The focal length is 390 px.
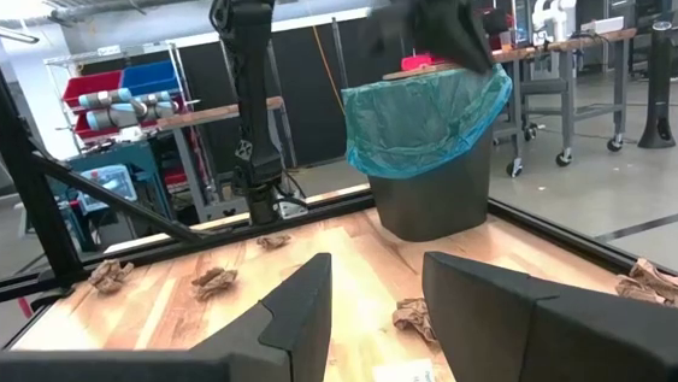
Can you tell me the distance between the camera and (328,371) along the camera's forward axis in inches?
14.29

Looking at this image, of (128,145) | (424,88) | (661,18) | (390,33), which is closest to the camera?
(390,33)

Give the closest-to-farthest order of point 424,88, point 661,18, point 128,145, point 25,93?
1. point 424,88
2. point 128,145
3. point 661,18
4. point 25,93

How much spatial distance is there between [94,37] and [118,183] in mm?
3216

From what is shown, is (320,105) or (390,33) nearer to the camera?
(390,33)

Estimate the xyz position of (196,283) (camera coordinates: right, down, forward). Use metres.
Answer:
(-0.210, 0.137, 0.570)

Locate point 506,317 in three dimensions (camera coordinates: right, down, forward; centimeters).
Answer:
(3.0, 2.2, 6.8)

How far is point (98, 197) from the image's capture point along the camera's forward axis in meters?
0.69

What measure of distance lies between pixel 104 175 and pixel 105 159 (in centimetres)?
9.8

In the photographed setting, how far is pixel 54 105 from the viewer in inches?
176.63

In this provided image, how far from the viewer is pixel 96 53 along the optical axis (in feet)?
14.93

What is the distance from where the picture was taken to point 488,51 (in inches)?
15.48

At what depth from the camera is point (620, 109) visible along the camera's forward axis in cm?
340.7

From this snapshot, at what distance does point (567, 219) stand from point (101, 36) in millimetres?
5173

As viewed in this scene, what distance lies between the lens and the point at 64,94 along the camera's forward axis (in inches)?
168.59

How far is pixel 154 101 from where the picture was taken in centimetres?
338.9

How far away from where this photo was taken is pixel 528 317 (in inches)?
2.51

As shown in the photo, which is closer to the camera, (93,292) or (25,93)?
(93,292)

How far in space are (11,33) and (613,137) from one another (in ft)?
20.10

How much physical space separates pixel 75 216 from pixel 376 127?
2.58m

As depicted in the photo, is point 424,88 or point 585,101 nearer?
point 424,88

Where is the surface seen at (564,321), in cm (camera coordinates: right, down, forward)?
(3.3, 1.9, 5.5)

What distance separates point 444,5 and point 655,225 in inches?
91.37
